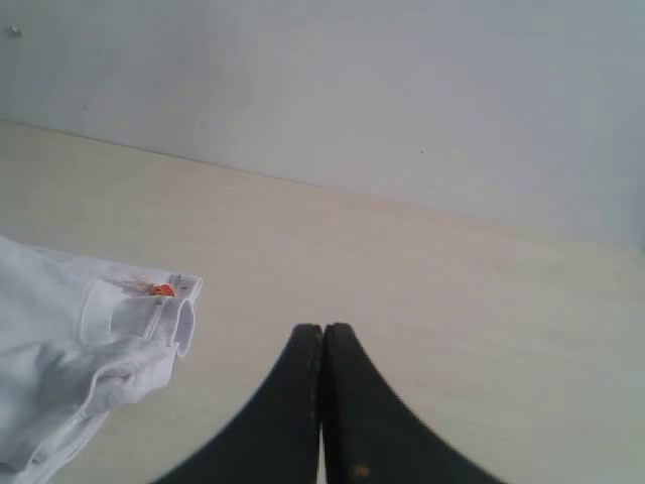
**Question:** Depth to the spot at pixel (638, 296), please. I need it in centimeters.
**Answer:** ~57.2 cm.

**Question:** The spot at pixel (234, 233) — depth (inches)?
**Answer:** ~21.1 in.

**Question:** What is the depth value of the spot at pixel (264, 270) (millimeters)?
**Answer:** ~486 mm.

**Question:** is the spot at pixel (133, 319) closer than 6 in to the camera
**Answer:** Nope.

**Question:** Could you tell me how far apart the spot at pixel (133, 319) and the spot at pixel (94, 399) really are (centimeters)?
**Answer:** ~7.7 cm.

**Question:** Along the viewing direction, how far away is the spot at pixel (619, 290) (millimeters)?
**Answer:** ~578 mm.

